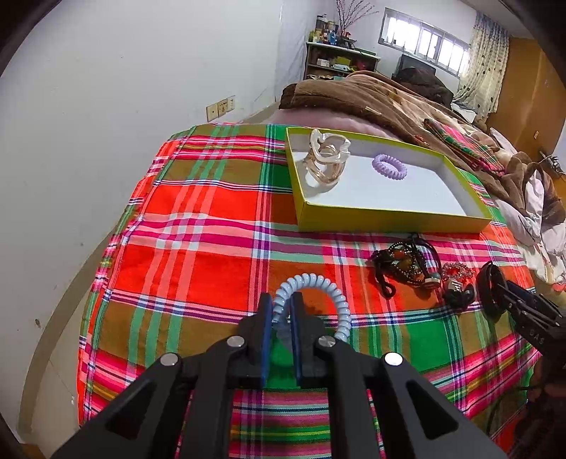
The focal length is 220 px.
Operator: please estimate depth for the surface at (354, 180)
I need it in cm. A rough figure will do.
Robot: 24
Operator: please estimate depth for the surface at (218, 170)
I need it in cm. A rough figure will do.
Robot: 23
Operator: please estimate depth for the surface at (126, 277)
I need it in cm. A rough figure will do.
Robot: 14
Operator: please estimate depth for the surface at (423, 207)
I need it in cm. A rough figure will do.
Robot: 23
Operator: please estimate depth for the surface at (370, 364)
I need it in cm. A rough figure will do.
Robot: 7
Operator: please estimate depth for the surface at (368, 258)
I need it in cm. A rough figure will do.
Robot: 18
